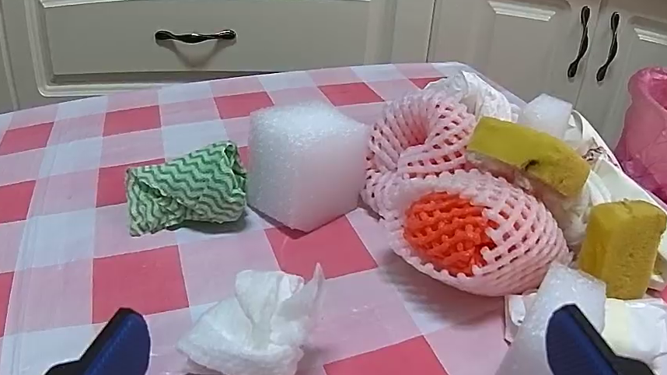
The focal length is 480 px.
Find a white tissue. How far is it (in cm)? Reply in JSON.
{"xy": [249, 338], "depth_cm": 19.7}
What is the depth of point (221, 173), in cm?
28.5
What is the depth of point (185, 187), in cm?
28.9
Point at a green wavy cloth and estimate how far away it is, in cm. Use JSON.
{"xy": [201, 183], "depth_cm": 28.6}
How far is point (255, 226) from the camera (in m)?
0.31
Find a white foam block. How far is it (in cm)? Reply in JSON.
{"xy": [309, 152], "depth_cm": 27.7}
